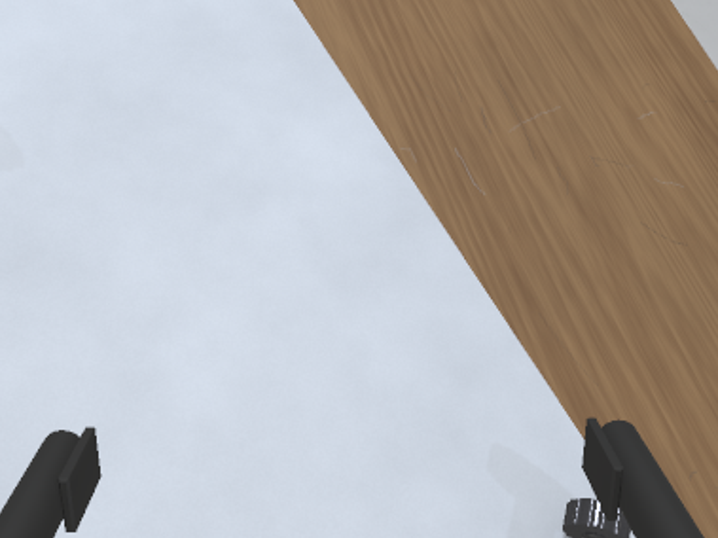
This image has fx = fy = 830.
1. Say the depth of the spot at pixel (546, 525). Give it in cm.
25.6 cm
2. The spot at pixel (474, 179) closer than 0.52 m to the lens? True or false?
true
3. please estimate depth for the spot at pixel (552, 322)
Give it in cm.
29.2 cm
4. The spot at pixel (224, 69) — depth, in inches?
12.1 in
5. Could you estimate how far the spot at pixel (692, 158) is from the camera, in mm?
347 mm
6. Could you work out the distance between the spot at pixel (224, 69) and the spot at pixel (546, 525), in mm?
194 mm
